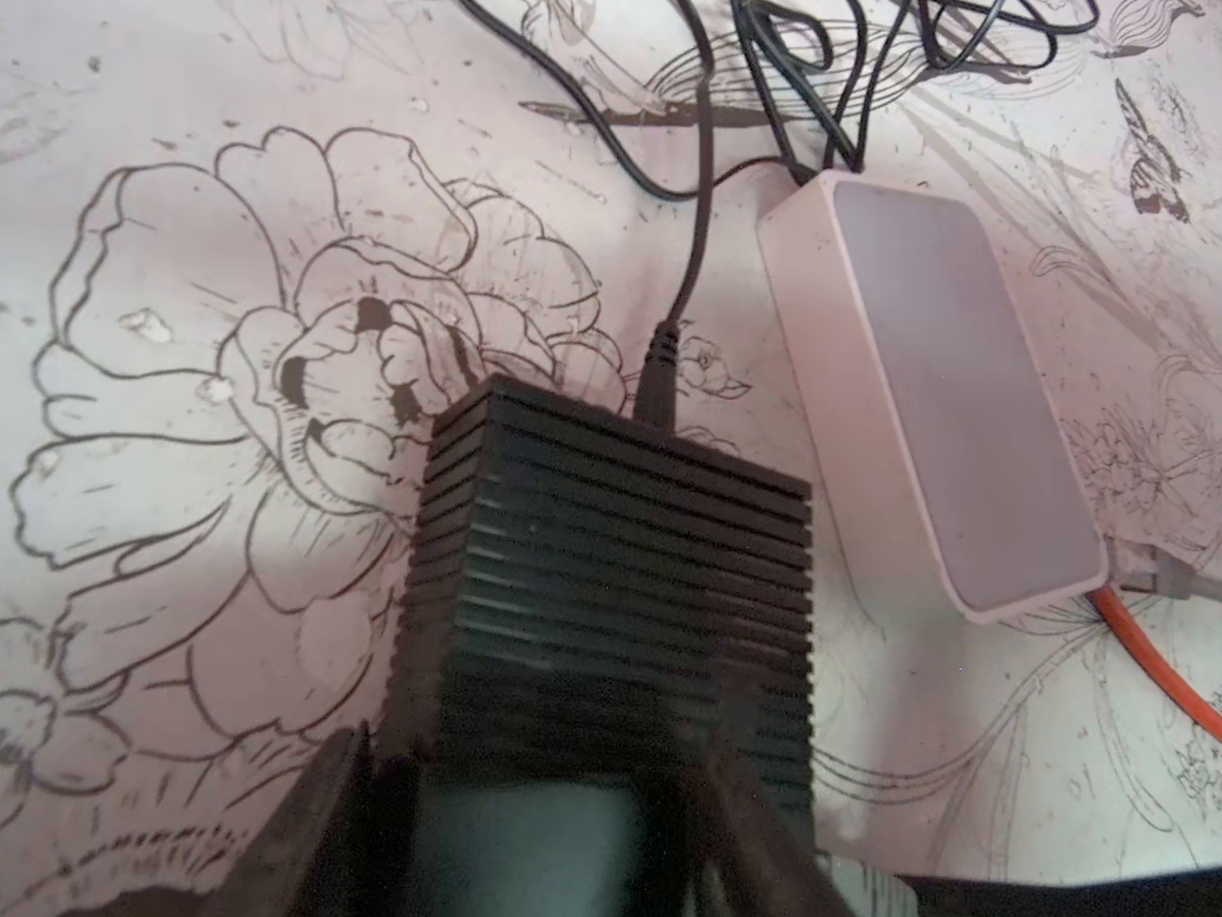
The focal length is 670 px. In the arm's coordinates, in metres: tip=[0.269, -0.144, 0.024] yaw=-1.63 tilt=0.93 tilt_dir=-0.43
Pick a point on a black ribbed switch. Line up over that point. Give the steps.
Black ribbed switch: at (604, 533)
Spot straight below the gripper: (522, 779)
Offset right in the picture ≈ 0.007 m
Offset up in the picture ≈ 0.031 m
Picture right, in the arm's axes = (cos(yaw), sin(yaw)) = (cos(-1.63), sin(-1.63)) = (-0.059, -0.998)
Picture up, in the arm's axes = (-sin(yaw), cos(yaw)) = (0.998, -0.059)
Move = offset right * picture right + offset up * picture up = 0.007 * (-0.059, -0.998) + 0.031 * (0.998, -0.059) = (0.031, -0.009) m
Goal = tip + move = (0.269, -0.144) + (0.031, -0.009) = (0.300, -0.153) m
Length of the move = sqrt(0.031^2 + (-0.009)^2) = 0.032 m
Lined up before the move (within 0.02 m)? 0.032 >= 0.02, so no
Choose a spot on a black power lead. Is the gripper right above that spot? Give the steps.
Black power lead: at (702, 232)
Spot straight below the gripper: (522, 779)
Offset right in the picture ≈ 0.058 m
Offset up in the picture ≈ 0.111 m
Picture right, in the arm's axes = (cos(yaw), sin(yaw)) = (cos(-1.63), sin(-1.63)) = (-0.059, -0.998)
Picture up, in the arm's axes = (-sin(yaw), cos(yaw)) = (0.998, -0.059)
Move = offset right * picture right + offset up * picture up = 0.058 * (-0.059, -0.998) + 0.111 * (0.998, -0.059) = (0.107, -0.064) m
Goal = tip + move = (0.269, -0.144) + (0.107, -0.064) = (0.376, -0.208) m
Length of the move = sqrt(0.107^2 + (-0.064)^2) = 0.125 m
Lined up (within 0.02 m)? 0.125 >= 0.02, so no
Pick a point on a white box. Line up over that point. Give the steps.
White box: at (945, 399)
Spot straight below the gripper: (522, 779)
Offset right in the picture ≈ 0.108 m
Offset up in the picture ≈ 0.070 m
Picture right, in the arm's axes = (cos(yaw), sin(yaw)) = (cos(-1.63), sin(-1.63)) = (-0.059, -0.998)
Picture up, in the arm's axes = (-sin(yaw), cos(yaw)) = (0.998, -0.059)
Move = offset right * picture right + offset up * picture up = 0.108 * (-0.059, -0.998) + 0.070 * (0.998, -0.059) = (0.063, -0.112) m
Goal = tip + move = (0.269, -0.144) + (0.063, -0.112) = (0.332, -0.256) m
Length of the move = sqrt(0.063^2 + (-0.112)^2) = 0.129 m
Lined up before the move (within 0.02 m)? 0.129 >= 0.02, so no
